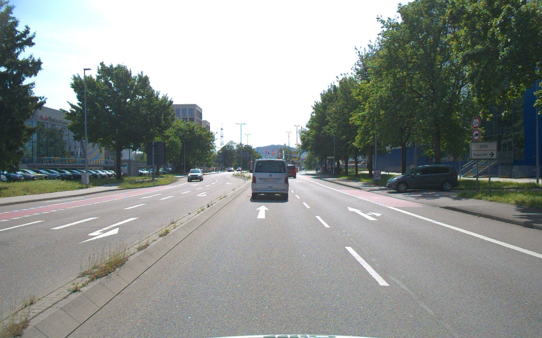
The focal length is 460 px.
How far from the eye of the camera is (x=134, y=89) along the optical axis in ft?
178

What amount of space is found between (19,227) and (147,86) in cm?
4539

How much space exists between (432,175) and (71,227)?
77.0 ft

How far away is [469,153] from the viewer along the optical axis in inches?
947

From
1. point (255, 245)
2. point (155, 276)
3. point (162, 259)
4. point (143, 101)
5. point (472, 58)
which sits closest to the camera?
point (155, 276)

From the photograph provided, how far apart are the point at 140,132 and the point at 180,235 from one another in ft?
150

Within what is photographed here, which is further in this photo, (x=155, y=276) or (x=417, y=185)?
(x=417, y=185)

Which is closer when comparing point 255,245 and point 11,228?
point 255,245

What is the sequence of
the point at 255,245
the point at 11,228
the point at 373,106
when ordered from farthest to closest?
the point at 373,106 > the point at 11,228 > the point at 255,245

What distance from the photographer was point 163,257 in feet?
25.1

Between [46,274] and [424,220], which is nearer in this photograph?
[46,274]

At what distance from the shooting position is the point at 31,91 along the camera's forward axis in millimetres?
31705

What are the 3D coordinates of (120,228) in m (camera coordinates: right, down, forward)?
(-4.06, 1.55, 11.96)

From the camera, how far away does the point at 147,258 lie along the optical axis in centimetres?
710

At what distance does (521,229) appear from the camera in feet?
39.8

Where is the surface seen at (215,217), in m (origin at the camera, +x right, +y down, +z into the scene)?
(-1.87, 1.53, 14.26)

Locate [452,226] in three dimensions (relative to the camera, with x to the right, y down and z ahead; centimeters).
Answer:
(492, 160, 1269)

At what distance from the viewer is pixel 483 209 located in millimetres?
16736

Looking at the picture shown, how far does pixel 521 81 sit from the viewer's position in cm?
1922

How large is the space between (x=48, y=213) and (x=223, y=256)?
42.5ft

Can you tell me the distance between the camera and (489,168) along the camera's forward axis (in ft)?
189

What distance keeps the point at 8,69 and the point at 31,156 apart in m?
5.95

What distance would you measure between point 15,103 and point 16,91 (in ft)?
4.68
